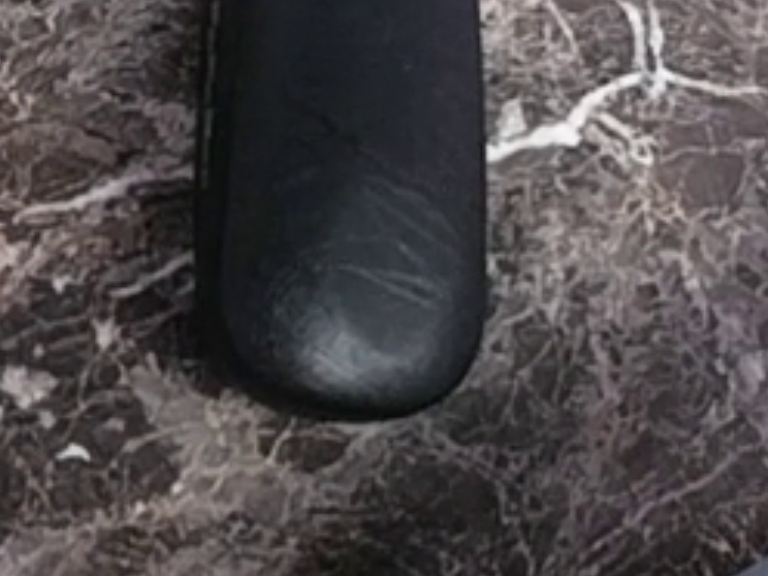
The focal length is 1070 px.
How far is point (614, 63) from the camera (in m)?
0.304
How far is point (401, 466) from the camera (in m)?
0.223
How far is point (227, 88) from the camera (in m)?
0.206
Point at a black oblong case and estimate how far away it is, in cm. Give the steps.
Location: (345, 69)
Edge pixels: (205, 94), (481, 94)
Size in pixels = 481 - 205 = 276 px
Real size ~ 5.9 cm
Depth = focal length * real size / size in pixels = 1070 * 5.9 / 276 = 22.9 cm
